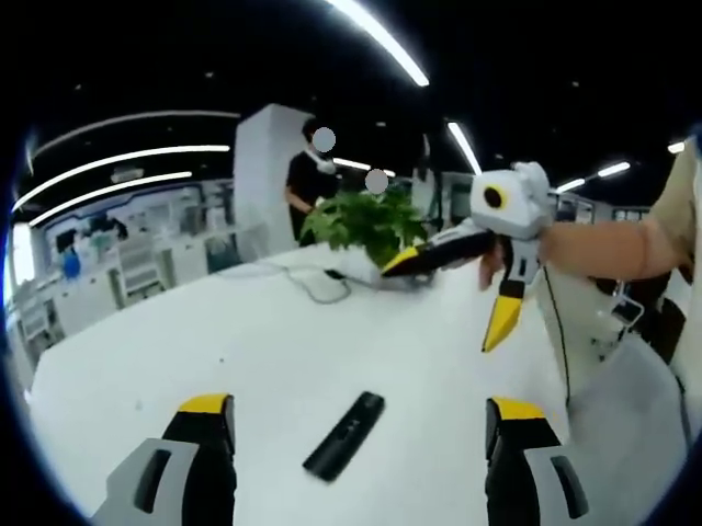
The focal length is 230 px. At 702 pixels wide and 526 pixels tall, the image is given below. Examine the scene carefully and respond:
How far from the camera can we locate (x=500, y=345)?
42.5 cm

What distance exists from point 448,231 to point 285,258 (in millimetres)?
966

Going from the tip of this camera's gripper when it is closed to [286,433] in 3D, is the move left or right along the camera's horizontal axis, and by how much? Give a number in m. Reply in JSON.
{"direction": "left", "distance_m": 0.098}

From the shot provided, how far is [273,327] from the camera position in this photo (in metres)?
0.505

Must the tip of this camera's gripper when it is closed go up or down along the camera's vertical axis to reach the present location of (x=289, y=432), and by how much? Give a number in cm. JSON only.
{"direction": "down", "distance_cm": 15.0}

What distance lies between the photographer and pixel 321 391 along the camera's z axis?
33.0 centimetres

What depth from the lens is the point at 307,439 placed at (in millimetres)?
243

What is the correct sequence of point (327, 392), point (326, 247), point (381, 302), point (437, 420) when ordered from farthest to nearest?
point (326, 247) → point (381, 302) → point (327, 392) → point (437, 420)

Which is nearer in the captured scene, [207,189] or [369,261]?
[369,261]

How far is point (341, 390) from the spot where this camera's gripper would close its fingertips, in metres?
0.243

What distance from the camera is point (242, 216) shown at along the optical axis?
2.885 metres

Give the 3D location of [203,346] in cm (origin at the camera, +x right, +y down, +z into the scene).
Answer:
(-34.6, 14.0, 40.4)

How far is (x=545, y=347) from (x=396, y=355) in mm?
356

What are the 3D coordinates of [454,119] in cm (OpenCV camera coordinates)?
(154.3, -272.1, 295.9)

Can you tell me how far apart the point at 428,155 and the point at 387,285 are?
1613 millimetres

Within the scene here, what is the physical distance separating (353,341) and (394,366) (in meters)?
0.109

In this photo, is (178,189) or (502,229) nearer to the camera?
(502,229)

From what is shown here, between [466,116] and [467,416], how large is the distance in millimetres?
4141

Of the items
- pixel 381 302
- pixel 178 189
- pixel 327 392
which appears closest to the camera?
pixel 327 392

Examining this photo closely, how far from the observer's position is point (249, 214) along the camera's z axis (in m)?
2.819

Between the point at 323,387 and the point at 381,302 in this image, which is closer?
the point at 323,387

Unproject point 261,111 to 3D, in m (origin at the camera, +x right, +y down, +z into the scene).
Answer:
(-1.345, -2.279, 2.244)

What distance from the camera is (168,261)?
1783mm

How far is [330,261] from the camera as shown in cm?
103.8

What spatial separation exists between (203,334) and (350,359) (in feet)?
1.170

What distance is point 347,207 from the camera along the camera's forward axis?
72.0cm

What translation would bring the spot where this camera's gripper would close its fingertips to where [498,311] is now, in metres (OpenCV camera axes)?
(0.115, -0.026, 0.044)
